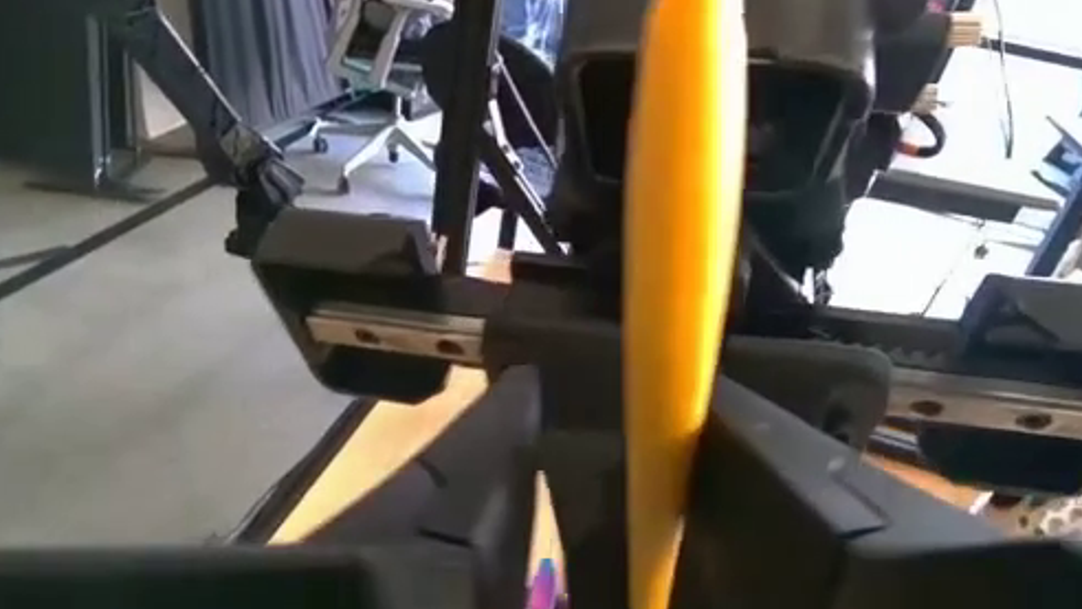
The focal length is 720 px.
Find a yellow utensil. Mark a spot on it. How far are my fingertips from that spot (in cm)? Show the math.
Where the fingertips would meet: at (614, 390), depth ≈ 10.9 cm
Yellow utensil: at (687, 159), depth ≈ 7.3 cm
Ahead = object depth - fingertip depth = 7.3 - 10.9 = -3.6 cm
Right of the fingertips ≈ 0.4 cm
Down from the fingertips ≈ -3.0 cm
Straight-line distance = sqrt(ahead^2 + right^2 + down^2) = sqrt((-3.6)^2 + 0.4^2 + (-3.0)^2) = 4.7 cm
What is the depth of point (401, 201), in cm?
297.5
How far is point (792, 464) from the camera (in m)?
0.072
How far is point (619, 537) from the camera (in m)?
0.134
